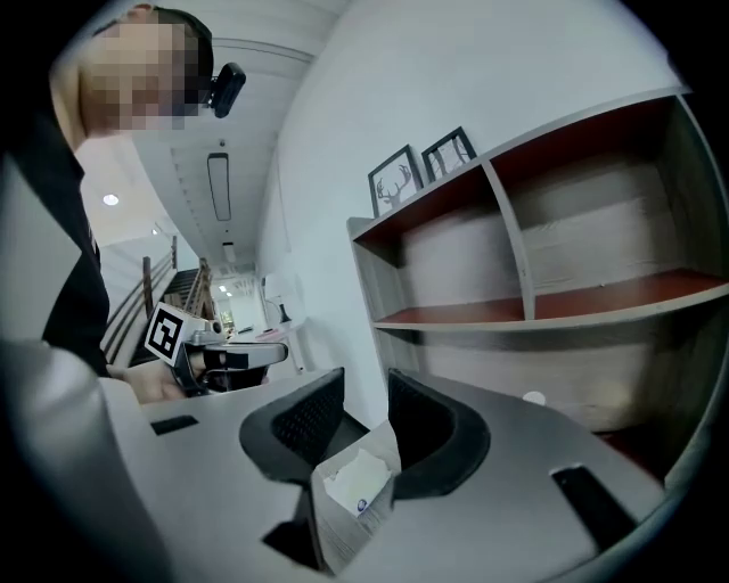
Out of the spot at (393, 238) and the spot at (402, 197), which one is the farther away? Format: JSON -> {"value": "spot at (393, 238)"}
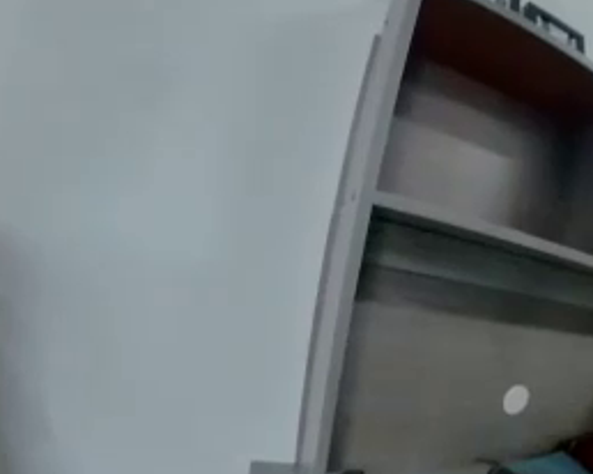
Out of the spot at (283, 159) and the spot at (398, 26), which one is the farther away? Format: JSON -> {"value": "spot at (283, 159)"}
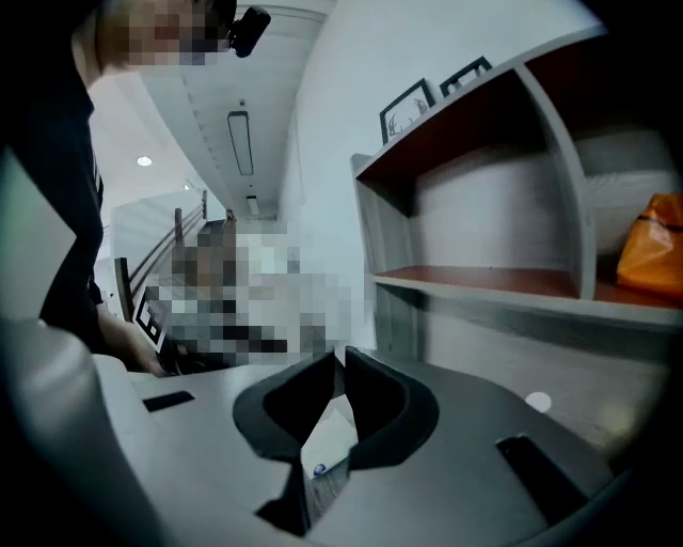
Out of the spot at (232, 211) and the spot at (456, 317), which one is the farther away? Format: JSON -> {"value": "spot at (232, 211)"}
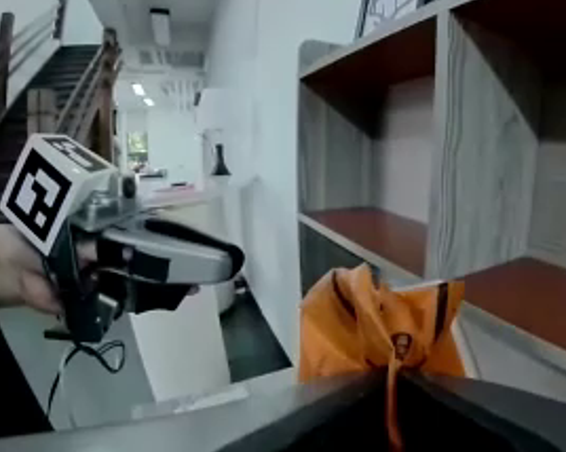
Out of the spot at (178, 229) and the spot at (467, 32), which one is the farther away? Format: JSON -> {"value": "spot at (178, 229)"}
